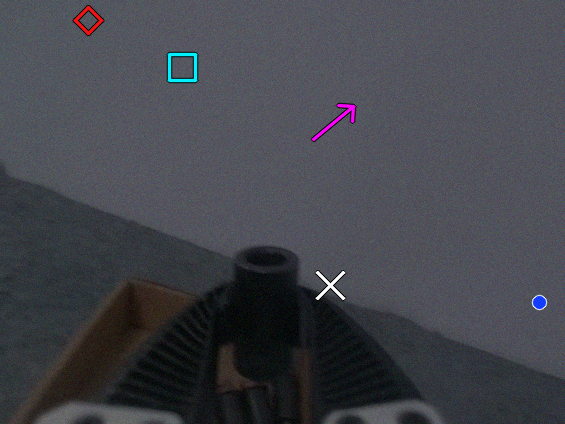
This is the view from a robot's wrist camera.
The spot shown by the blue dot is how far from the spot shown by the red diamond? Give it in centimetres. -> 52.7
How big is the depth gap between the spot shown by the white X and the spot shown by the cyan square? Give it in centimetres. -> 6.7
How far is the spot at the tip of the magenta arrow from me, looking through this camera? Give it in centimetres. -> 36.8
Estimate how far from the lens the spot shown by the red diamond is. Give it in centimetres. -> 36.9
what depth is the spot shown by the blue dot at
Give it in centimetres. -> 41.9
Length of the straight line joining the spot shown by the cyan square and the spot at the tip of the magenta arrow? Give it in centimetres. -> 16.4
